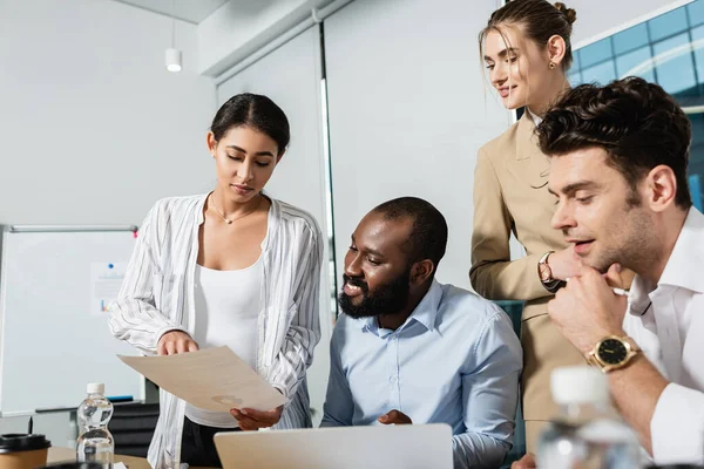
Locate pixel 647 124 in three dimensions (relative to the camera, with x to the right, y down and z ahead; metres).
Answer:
(0.52, -0.19, 1.20)

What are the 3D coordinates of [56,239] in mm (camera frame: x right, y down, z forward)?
(-1766, 32, 4082)

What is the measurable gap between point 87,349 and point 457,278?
2.32 m

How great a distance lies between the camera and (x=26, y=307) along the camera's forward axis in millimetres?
3945

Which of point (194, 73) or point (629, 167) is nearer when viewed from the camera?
point (629, 167)

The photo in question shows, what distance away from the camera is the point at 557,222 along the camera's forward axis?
125cm

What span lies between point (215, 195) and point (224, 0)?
302 centimetres

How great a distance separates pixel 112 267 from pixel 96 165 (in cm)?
68

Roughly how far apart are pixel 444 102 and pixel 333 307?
4.47 feet

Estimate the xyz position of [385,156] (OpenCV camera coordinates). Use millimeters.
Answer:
(173, -403, 3523)

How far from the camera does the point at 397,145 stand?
3449 millimetres

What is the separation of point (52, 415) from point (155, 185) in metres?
1.55

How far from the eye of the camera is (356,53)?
3783mm

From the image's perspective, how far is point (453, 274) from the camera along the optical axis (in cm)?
309

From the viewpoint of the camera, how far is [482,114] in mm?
2980

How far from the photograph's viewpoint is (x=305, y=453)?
958 millimetres

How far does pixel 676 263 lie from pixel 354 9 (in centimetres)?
303

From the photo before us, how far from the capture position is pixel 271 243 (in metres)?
1.84

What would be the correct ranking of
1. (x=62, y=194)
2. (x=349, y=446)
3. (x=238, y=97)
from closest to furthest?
1. (x=349, y=446)
2. (x=238, y=97)
3. (x=62, y=194)

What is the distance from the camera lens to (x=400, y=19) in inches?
137

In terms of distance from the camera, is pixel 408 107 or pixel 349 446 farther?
pixel 408 107

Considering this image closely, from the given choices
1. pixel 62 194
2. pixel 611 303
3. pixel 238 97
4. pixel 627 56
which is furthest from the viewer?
pixel 62 194

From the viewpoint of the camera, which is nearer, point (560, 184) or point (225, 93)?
point (560, 184)
